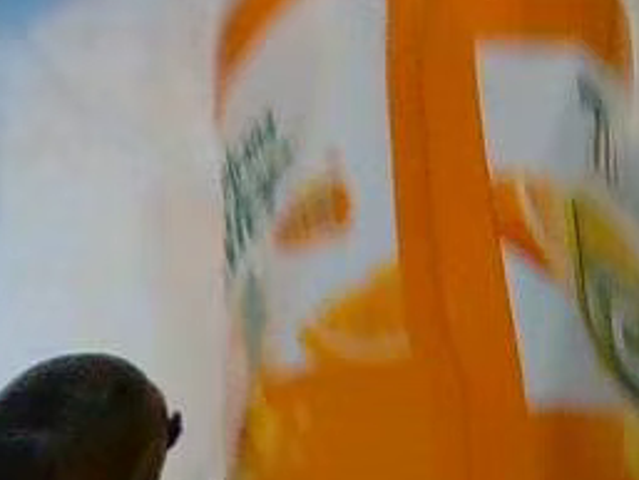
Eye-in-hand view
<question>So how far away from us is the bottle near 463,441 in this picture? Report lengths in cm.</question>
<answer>9.2 centimeters.</answer>
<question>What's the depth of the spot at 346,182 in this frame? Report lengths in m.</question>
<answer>0.108 meters.</answer>
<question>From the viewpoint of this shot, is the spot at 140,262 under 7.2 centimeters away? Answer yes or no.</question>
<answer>No.</answer>
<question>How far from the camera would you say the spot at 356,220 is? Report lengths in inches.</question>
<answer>4.2 inches.</answer>
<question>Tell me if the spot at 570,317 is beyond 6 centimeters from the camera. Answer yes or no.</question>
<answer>Yes.</answer>
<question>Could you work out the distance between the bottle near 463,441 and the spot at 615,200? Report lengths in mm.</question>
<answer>34 millimeters.</answer>
